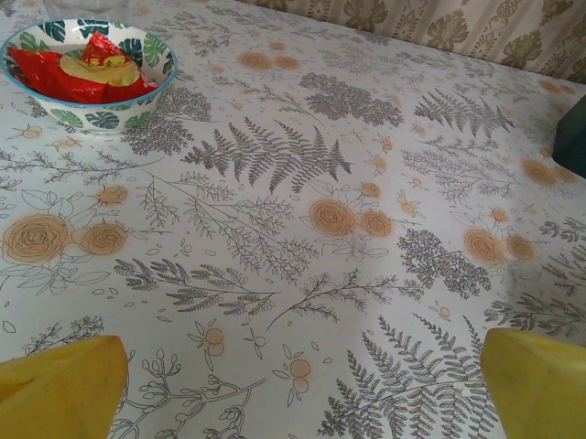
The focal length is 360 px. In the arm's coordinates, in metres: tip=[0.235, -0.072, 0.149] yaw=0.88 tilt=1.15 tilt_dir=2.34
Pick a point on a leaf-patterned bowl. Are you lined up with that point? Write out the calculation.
Leaf-patterned bowl: at (58, 36)
Where the gripper would land if it went straight down: (242, 434)
Offset right in the image ≈ -0.188 m
Offset up in the image ≈ 0.274 m
Image right, in the arm's axes = (cos(yaw), sin(yaw)) = (cos(0.88), sin(0.88)) = (0.637, 0.771)
Image up, in the arm's axes = (-sin(yaw), cos(yaw)) = (-0.771, 0.637)
Move = offset right * image right + offset up * image up = -0.188 * (0.637, 0.771) + 0.274 * (-0.771, 0.637) = (-0.331, 0.030) m
Target = tip + move = (0.235, -0.072) + (-0.331, 0.030) = (-0.096, -0.042) m
Distance to move = sqrt((-0.331)^2 + 0.030^2) = 0.332 m
Lined up (within 0.02 m)? 0.332 >= 0.02, so no
